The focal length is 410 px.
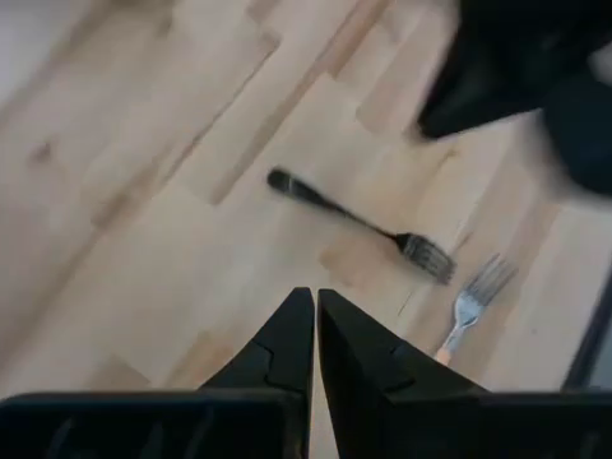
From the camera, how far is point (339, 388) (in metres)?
0.083

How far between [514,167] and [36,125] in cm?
40.4

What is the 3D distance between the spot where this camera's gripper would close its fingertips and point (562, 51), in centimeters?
14.8

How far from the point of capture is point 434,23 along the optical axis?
1.323 ft

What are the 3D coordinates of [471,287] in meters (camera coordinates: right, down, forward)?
(0.138, 0.049, 0.355)

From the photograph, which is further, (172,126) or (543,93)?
(172,126)

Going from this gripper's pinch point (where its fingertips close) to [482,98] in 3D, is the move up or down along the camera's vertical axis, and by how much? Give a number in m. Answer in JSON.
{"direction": "up", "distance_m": 0.082}

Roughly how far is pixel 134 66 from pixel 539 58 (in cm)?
28.1

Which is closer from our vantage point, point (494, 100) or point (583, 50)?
point (583, 50)

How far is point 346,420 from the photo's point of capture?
7.9 cm

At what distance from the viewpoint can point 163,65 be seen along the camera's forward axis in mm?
327

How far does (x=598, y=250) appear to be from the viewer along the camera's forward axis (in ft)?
1.295

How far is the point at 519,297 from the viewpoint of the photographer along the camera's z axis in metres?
0.365

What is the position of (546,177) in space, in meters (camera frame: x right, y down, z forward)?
(0.222, -0.048, 0.398)

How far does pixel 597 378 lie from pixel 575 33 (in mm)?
315

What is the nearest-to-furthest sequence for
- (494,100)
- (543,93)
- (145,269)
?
(543,93)
(494,100)
(145,269)

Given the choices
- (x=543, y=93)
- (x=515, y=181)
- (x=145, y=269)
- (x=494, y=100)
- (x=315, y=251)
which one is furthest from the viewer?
(x=515, y=181)

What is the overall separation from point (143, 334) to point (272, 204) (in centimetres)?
13.6

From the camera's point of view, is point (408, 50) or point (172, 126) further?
point (408, 50)

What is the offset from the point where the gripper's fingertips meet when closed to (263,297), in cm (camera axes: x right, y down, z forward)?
(-3.5, 3.2, 20.1)

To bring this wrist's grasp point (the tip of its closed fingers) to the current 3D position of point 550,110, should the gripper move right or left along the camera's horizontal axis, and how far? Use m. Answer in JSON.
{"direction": "right", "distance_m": 0.083}

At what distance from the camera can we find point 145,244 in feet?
0.974

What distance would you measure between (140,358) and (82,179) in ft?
0.454

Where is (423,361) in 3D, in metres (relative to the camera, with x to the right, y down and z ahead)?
(0.019, 0.022, 0.068)

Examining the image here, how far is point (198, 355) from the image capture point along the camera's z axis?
29.1 cm

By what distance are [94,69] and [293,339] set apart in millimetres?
324

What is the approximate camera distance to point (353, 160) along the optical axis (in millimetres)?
353
